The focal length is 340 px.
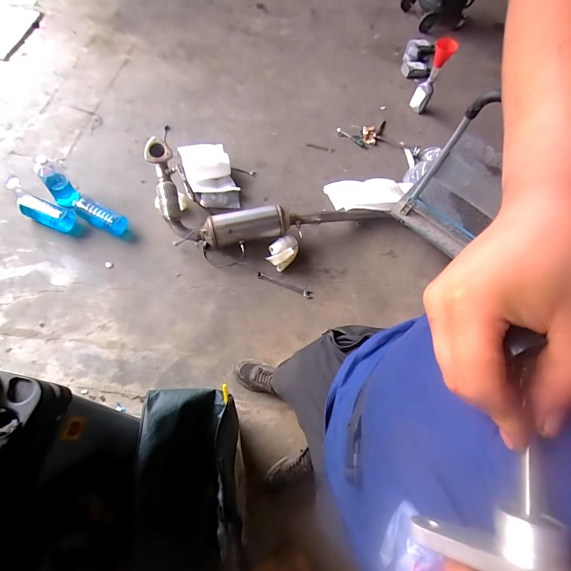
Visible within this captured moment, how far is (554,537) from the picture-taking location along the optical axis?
0.164 meters

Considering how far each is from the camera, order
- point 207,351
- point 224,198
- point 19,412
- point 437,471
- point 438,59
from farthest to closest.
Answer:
point 438,59 → point 224,198 → point 207,351 → point 19,412 → point 437,471

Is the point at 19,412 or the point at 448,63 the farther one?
the point at 448,63

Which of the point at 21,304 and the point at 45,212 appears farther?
the point at 45,212

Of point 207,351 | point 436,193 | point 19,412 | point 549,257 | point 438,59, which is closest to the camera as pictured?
point 549,257

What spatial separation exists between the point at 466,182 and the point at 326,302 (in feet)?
2.389

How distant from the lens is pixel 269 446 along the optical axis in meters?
1.197

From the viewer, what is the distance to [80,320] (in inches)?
53.17

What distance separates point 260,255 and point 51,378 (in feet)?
3.166

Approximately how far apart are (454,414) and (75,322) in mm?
1467

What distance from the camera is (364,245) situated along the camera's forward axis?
1589 millimetres

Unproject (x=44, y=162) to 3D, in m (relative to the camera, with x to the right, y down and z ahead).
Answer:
(-1.122, -0.573, 1.563)

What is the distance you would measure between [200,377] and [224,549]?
68.3 centimetres

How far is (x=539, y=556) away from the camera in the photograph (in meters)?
0.164

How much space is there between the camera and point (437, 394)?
250mm

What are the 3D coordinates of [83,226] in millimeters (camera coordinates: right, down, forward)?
(-1002, -294, 1667)

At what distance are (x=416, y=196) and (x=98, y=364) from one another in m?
1.474

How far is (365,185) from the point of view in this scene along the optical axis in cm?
170.6

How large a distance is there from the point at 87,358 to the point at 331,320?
98.3 centimetres

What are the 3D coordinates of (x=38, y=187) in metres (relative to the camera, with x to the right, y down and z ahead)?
(-1.343, -0.532, 1.830)

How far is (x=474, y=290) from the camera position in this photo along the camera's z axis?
0.175m

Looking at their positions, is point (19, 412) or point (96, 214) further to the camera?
point (96, 214)

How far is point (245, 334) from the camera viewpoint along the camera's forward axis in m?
1.386
